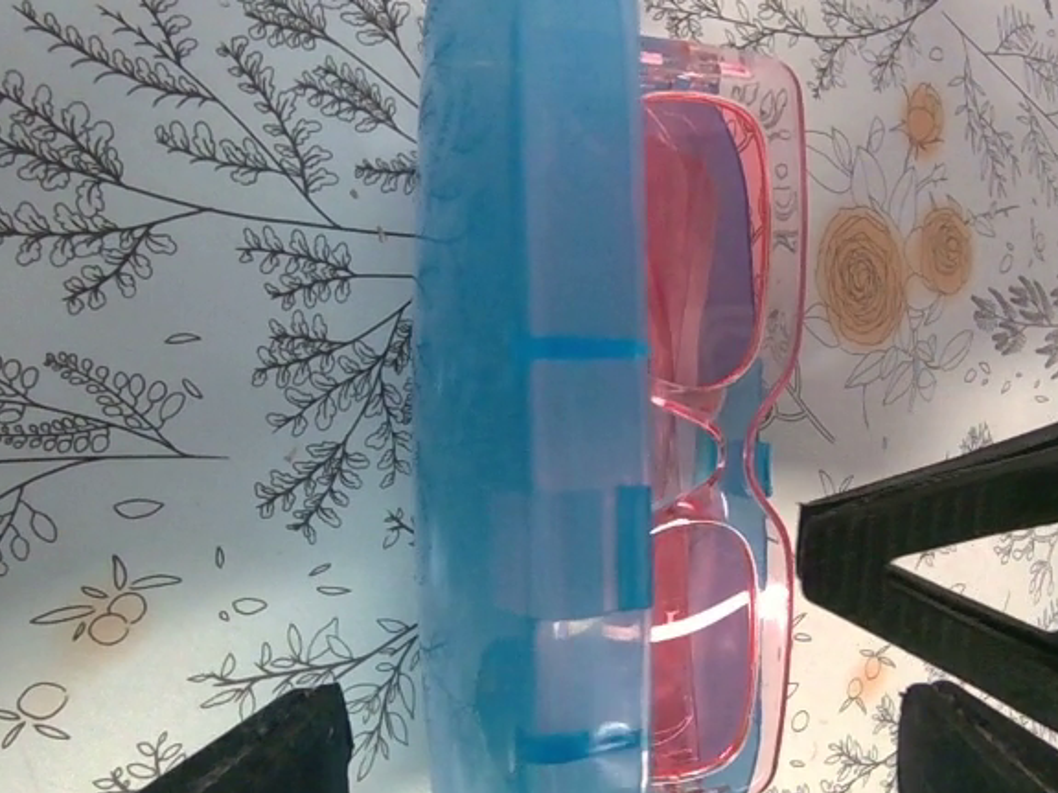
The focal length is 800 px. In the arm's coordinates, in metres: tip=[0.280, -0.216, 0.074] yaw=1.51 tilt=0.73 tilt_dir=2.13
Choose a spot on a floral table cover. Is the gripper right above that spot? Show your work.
Floral table cover: pixel (124, 175)
Going straight down, the gripper lands at: (622, 727)
Gap right in the picture ≈ -0.046 m
Gap up in the picture ≈ 0.074 m
Picture right, in the arm's axes = (cos(yaw), sin(yaw)) = (cos(1.51), sin(1.51)) = (0.061, 0.998)
Picture up, in the arm's axes = (-sin(yaw), cos(yaw)) = (-0.998, 0.061)
Move = gap right * picture right + gap up * picture up = -0.046 * (0.061, 0.998) + 0.074 * (-0.998, 0.061) = (-0.077, -0.041) m
New position = tip + move = (0.280, -0.216) + (-0.077, -0.041) = (0.203, -0.257) m
Distance to move = sqrt((-0.077)^2 + (-0.041)^2) = 0.087 m
Lined up (within 0.02 m)? 0.087 >= 0.02, so no
